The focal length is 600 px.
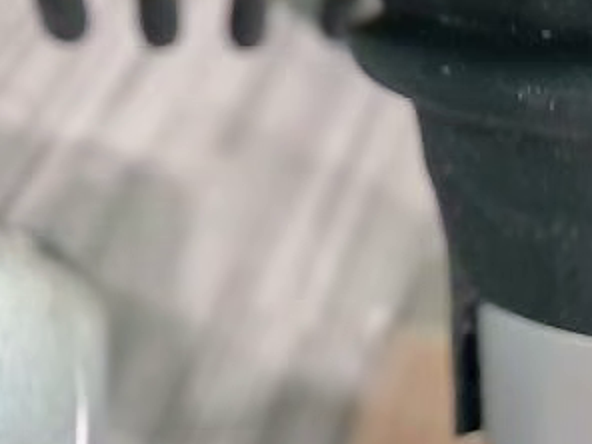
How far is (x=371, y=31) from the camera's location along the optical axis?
8.0 cm

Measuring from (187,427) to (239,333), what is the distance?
9.5 cm

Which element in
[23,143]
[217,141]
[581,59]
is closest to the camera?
[581,59]

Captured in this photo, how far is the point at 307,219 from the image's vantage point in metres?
0.63

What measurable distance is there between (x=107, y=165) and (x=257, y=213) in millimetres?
157

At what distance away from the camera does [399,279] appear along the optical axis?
67.6 centimetres

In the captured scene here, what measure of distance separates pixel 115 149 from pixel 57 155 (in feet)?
0.18

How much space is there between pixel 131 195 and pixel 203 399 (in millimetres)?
196

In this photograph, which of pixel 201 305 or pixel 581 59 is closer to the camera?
pixel 581 59

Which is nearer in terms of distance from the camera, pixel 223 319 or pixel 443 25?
pixel 443 25

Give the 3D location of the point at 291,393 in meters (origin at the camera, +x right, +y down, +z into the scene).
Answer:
(-0.008, 0.161, 0.601)

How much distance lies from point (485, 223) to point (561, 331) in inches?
0.65

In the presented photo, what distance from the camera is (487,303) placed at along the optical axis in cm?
9.1

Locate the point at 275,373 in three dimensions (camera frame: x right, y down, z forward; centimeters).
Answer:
(-2.3, 14.2, 59.6)

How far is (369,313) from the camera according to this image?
653mm

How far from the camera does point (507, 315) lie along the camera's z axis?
9.0cm

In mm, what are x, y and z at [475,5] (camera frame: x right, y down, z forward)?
(18, -23, 66)

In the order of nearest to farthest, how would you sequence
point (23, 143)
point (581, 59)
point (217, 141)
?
point (581, 59)
point (23, 143)
point (217, 141)

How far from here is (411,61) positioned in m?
0.07

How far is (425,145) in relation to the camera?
8.5 centimetres

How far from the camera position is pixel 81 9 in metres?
0.17

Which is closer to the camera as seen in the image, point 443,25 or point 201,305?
point 443,25

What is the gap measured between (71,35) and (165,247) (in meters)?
0.39
